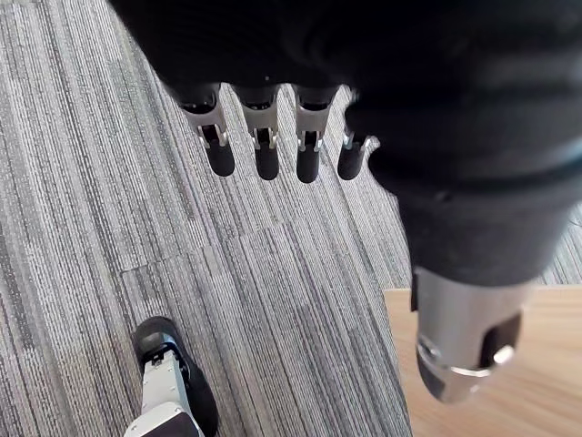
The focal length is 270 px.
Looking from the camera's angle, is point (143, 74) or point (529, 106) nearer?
point (529, 106)

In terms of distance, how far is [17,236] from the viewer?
373mm

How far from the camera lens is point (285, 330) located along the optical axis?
0.460 metres

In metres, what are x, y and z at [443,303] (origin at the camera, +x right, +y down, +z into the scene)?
(0.031, 0.017, 0.061)

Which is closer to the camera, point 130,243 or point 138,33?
point 138,33

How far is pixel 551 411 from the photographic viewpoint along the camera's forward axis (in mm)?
254

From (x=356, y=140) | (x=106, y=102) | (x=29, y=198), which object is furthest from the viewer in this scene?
(x=106, y=102)

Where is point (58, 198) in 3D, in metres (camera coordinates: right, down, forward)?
(-0.347, -0.039, 0.397)

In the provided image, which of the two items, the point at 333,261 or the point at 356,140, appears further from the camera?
the point at 333,261

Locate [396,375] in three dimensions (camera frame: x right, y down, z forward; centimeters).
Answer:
(17.9, 27.5, 51.0)

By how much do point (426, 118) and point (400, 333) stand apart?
1.540 ft

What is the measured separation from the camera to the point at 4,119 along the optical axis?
0.393 meters

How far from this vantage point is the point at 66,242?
389mm

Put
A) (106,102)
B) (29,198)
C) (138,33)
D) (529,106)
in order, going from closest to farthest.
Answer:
1. (529,106)
2. (138,33)
3. (29,198)
4. (106,102)

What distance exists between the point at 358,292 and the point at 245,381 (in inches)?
9.68

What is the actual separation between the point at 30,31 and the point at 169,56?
1.984ft

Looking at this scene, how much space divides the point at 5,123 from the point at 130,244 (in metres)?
0.248

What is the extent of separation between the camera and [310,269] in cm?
49.9

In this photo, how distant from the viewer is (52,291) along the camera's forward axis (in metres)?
0.373

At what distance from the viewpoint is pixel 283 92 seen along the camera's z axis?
56.2 cm

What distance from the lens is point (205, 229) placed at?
1.489 feet

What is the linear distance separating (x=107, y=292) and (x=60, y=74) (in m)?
0.349
